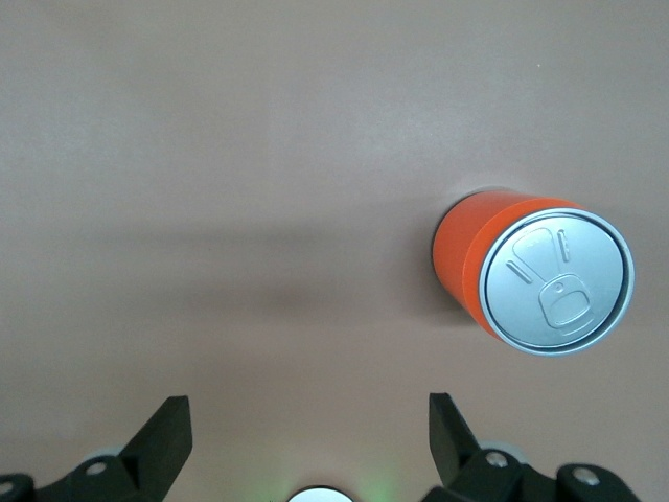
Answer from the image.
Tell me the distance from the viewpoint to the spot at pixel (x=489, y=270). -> It's roughly 0.433 metres from the lens.
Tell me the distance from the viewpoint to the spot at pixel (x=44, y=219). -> It's roughly 0.634 metres from the lens.
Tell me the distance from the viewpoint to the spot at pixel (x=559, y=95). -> It's roughly 0.576 metres from the lens.
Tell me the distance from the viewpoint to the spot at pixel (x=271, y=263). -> It's roughly 0.638 metres from the lens.
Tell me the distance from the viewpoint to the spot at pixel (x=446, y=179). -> It's roughly 0.605 metres from the lens.
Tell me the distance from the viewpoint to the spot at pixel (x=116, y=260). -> It's roughly 0.644 metres from the lens.
